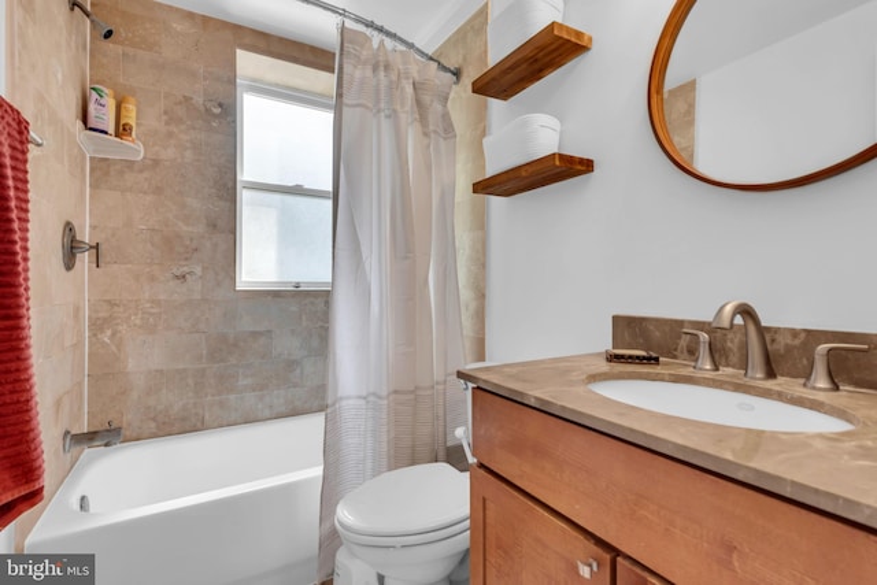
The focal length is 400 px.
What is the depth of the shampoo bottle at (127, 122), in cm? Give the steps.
Endpoints: (128, 96), (126, 140)
Actual span ≈ 19.4 cm
Span in pixels = √((128 − 126)² + (140 − 96)²) = 44 px
Distance from the camera = focal length × actual span ÷ span in pixels = 400 × 19.4 ÷ 44 = 176.4 cm
